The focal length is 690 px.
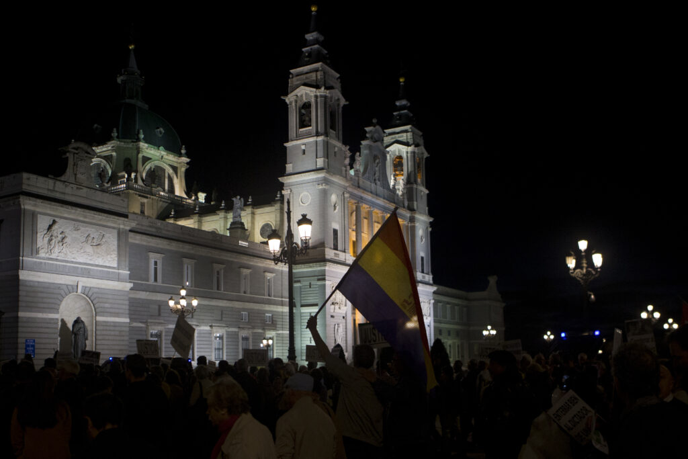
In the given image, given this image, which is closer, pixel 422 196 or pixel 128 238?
pixel 128 238

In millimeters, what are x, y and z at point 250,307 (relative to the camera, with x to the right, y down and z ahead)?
(-6301, 5277, 46500)

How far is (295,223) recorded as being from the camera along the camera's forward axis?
2077 inches

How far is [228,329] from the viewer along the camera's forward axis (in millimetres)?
43938

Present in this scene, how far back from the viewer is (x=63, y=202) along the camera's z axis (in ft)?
104

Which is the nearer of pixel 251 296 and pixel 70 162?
pixel 70 162

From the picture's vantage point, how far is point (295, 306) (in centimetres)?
5131

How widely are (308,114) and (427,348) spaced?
47.7 metres

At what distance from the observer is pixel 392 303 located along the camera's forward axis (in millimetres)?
8195

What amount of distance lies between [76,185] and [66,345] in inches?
356

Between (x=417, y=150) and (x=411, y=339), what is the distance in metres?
61.3

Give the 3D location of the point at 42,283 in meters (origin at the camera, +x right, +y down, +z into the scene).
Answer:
(-13.33, 2.38, 30.38)

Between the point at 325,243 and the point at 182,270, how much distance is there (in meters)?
14.1

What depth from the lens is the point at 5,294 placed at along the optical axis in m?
29.7

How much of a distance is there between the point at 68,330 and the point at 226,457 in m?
22.3

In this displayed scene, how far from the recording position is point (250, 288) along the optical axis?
154 ft

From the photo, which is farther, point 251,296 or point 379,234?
point 251,296

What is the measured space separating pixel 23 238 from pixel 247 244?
62.3 ft

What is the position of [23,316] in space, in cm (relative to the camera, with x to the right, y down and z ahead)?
(-1376, 375, 2952)

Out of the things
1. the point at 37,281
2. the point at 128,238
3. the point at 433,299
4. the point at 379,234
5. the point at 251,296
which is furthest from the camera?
the point at 433,299

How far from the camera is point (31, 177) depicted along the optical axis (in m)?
30.3

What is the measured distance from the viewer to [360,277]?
336 inches

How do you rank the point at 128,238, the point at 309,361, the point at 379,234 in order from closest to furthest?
1. the point at 379,234
2. the point at 309,361
3. the point at 128,238
